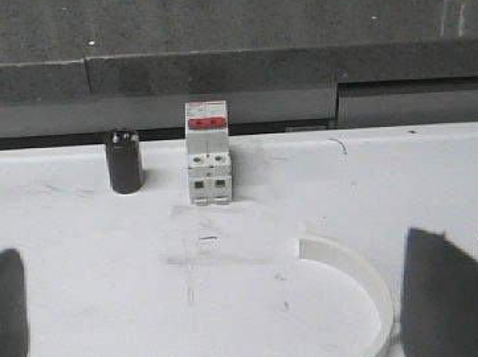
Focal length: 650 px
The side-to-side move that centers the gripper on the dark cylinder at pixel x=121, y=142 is eight centimetres left.
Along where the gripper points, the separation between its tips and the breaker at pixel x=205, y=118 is thirty-nine centimetres.
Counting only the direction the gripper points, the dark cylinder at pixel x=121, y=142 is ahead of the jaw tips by forty centimetres.
